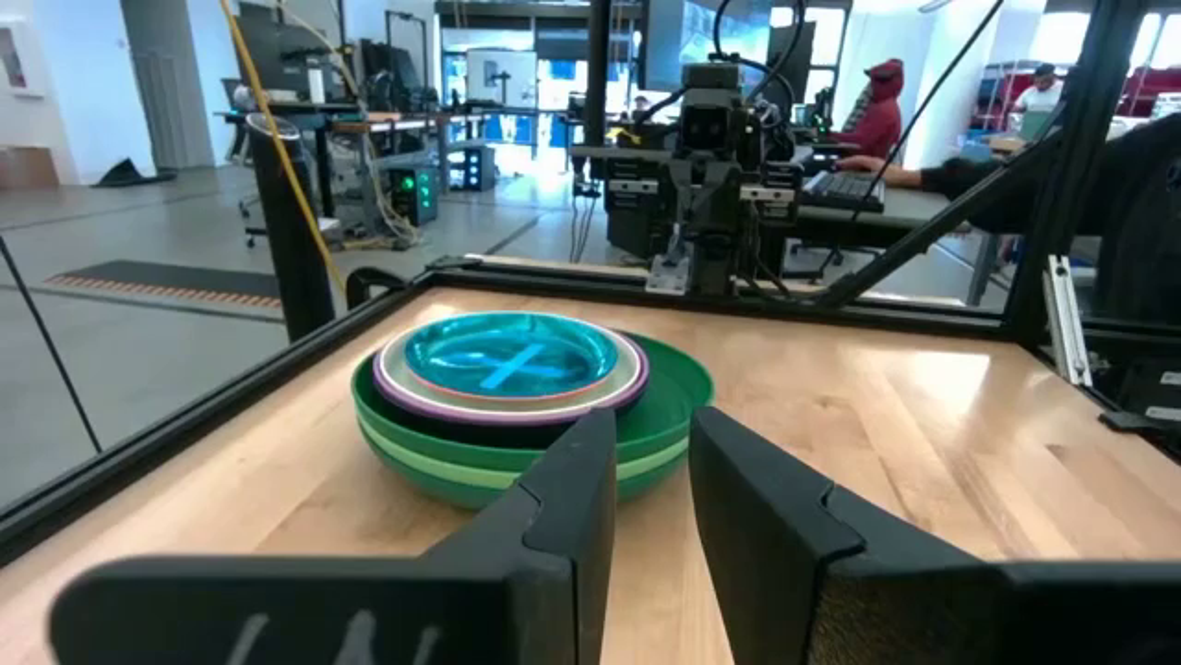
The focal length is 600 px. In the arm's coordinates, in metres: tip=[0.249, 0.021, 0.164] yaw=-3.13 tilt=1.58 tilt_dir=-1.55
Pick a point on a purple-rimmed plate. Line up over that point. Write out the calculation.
Purple-rimmed plate: at (395, 377)
Spot straight below the gripper: below the picture
Gap right in the picture ≈ -0.135 m
Gap up in the picture ≈ 0.255 m
Picture right, in the arm's axes = (cos(yaw), sin(yaw)) = (cos(-3.13), sin(-3.13)) = (-1.000, -0.012)
Picture up, in the arm's axes = (-sin(yaw), cos(yaw)) = (0.012, -1.000)
Move = gap right · picture right + gap up · picture up = -0.135 · (-1.000, -0.012) + 0.255 · (0.012, -1.000) = (0.138, -0.253) m
Target = tip + move = (0.249, 0.021) + (0.138, -0.253) = (0.387, -0.232) m
Length of the move = √(0.138² + (-0.253)²) = 0.288 m
Lined up before moving (within 0.02 m)? 0.288 ≥ 0.02, so no
